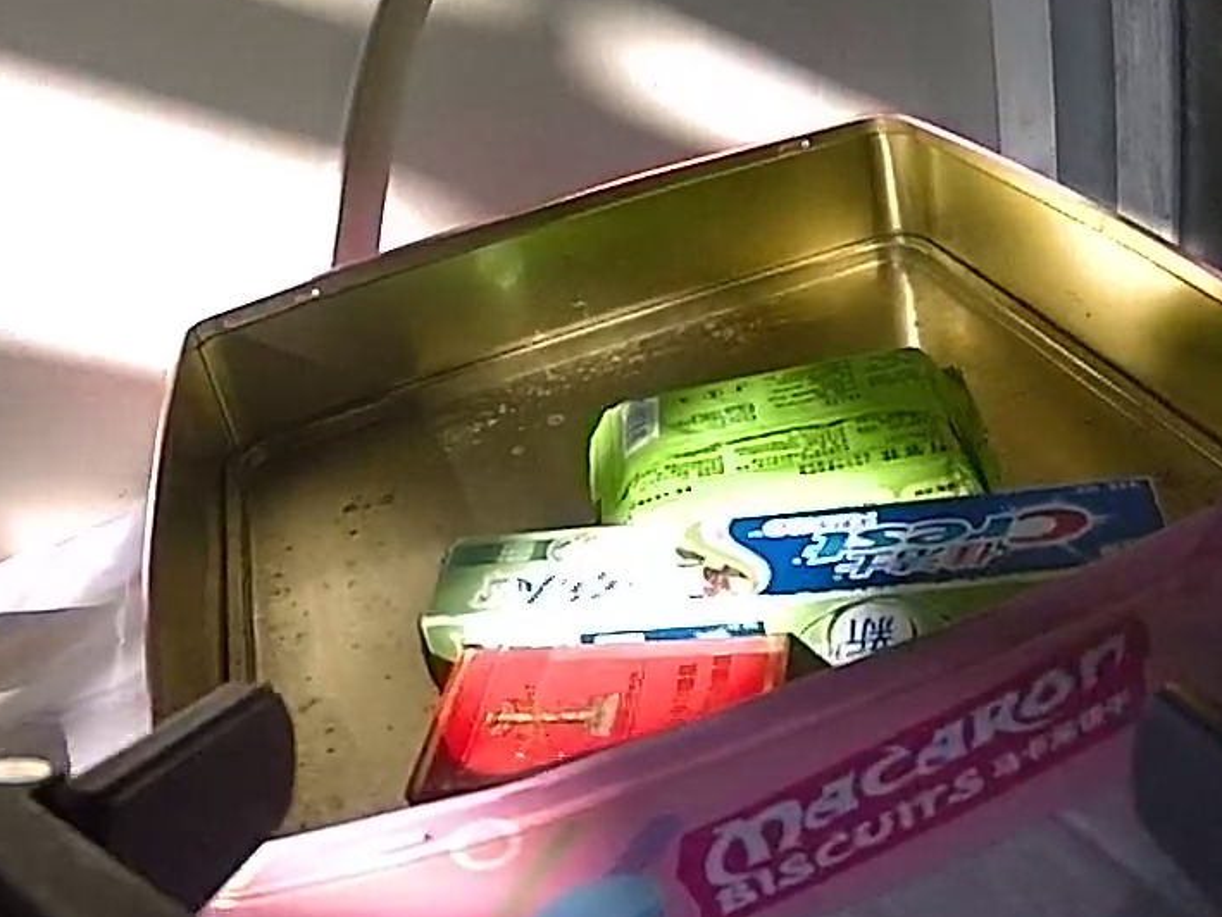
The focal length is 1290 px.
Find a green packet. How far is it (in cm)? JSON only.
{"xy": [793, 452], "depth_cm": 39.1}
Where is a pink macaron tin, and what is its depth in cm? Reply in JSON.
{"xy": [914, 754], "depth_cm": 25.5}
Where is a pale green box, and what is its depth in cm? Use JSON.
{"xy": [569, 581], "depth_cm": 34.3}
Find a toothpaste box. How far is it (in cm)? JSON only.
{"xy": [948, 547], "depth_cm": 32.9}
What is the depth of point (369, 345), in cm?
50.5
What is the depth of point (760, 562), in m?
0.335
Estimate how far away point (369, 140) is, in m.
0.507
